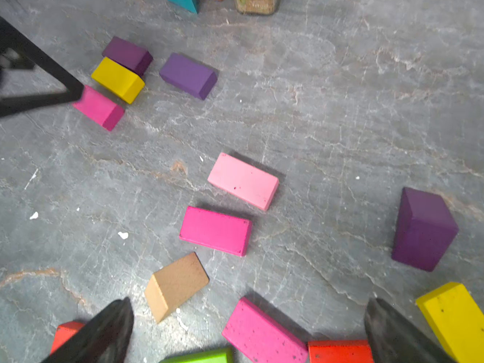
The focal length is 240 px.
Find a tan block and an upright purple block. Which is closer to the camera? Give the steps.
Tan block: at (177, 286), depth ≈ 20.0 cm
Upright purple block: at (422, 228), depth ≈ 17.4 cm
Comparison: 17.4 < 20.0
Answer: upright purple block
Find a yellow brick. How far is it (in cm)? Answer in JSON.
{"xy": [470, 336], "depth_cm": 16.1}
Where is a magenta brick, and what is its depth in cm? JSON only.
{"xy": [264, 342], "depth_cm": 18.1}
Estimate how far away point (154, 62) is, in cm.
30.2
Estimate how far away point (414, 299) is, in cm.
18.4
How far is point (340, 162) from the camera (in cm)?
22.3
